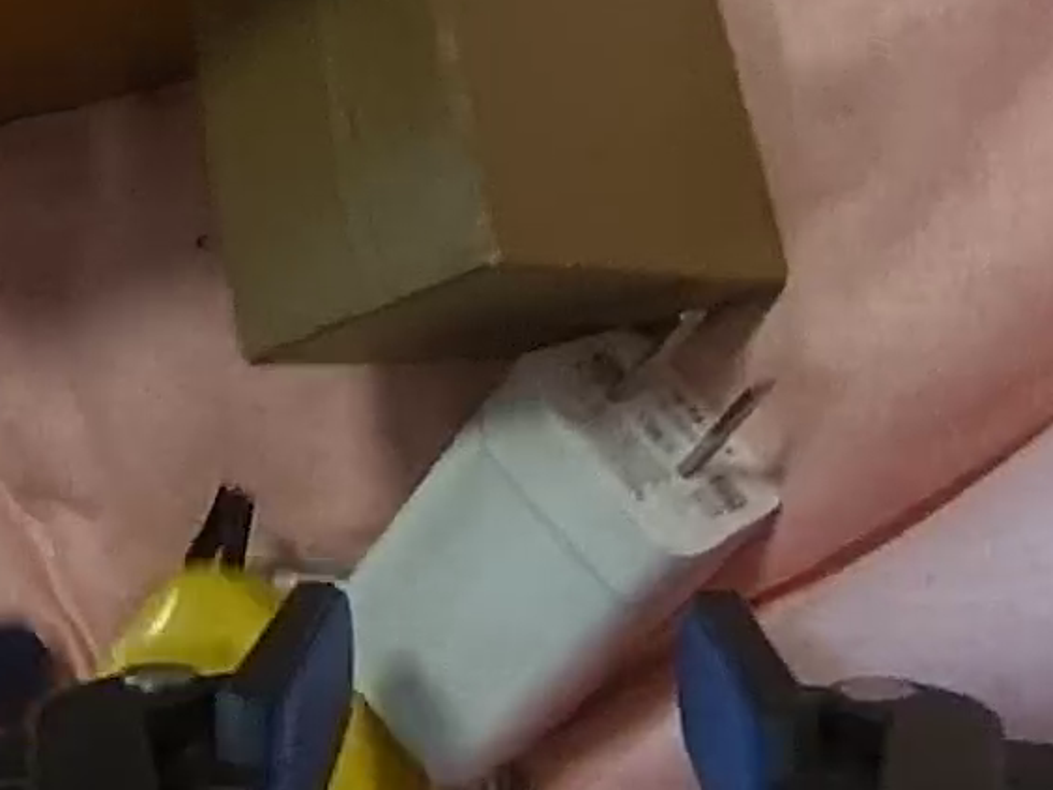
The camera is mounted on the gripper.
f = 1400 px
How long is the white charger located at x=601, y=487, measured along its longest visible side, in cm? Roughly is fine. About 6 cm.
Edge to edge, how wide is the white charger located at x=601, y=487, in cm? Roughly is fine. 3 cm wide.
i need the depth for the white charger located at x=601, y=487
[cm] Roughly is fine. I'd say 17 cm.
